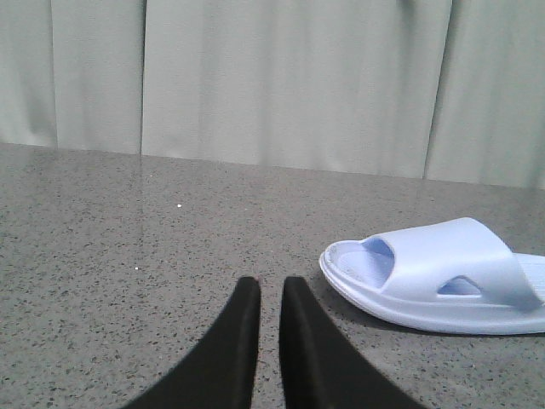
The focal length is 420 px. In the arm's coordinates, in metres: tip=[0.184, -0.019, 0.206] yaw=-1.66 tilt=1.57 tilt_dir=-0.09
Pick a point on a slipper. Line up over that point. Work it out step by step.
Slipper: pixel (444, 277)
Spot straight below the gripper: below the image
Offset right in the image ≈ 0.123 m
Offset up in the image ≈ 0.143 m
Image right, in the arm's axes = (cos(yaw), sin(yaw)) = (cos(-1.66), sin(-1.66)) = (-0.089, -0.996)
Image up, in the arm's axes = (-sin(yaw), cos(yaw)) = (0.996, -0.089)
Move = offset right · image right + offset up · image up = 0.123 · (-0.089, -0.996) + 0.143 · (0.996, -0.089) = (0.131, -0.135) m
Goal = tip + move = (0.184, -0.019) + (0.131, -0.135) = (0.315, -0.154) m
Distance to move = √(0.131² + (-0.135)²) = 0.188 m
Already lined up (within 0.02 m)? 0.188 ≥ 0.02, so no
